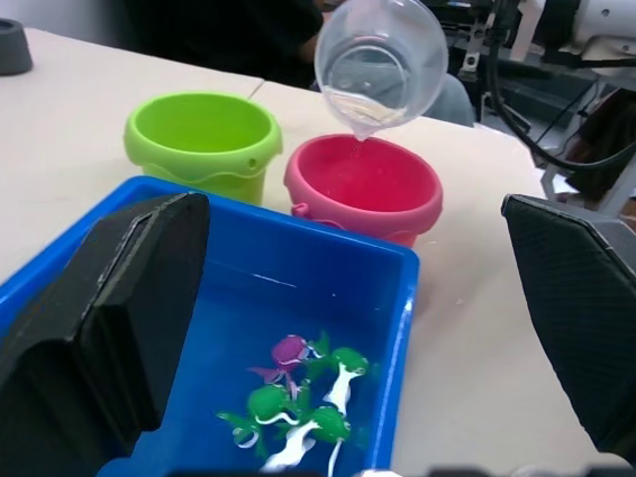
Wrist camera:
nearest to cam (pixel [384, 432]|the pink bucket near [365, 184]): Pixel [384, 432].
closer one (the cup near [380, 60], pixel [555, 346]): Pixel [555, 346].
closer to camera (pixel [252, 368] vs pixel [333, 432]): Pixel [333, 432].
